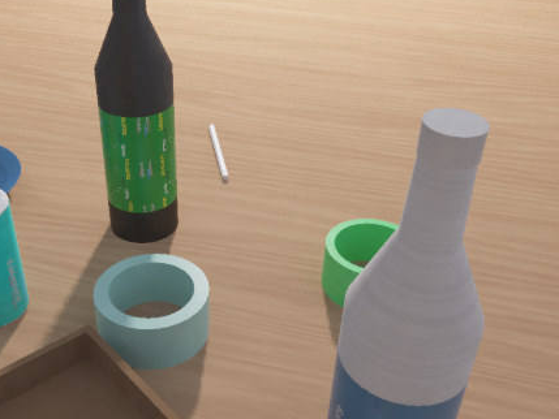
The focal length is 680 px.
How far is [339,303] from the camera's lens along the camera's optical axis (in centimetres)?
66.0

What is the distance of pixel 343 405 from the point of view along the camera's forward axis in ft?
1.320

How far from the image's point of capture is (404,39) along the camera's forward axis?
4.234ft

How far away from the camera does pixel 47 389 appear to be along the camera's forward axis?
0.547 m

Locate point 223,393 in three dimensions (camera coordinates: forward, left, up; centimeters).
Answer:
(56.1, 4.7, -15.3)

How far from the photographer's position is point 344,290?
64.8 centimetres

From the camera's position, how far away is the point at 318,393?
0.568m

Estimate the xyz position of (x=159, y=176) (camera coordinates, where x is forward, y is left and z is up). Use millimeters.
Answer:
(689, 123, 34)

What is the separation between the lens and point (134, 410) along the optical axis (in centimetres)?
53.6

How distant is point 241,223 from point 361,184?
0.568 ft

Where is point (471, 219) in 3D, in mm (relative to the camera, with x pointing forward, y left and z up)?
(799, -219, -12)

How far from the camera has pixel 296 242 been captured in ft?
2.436

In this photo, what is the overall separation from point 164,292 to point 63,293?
10.2cm

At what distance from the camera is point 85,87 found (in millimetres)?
1052
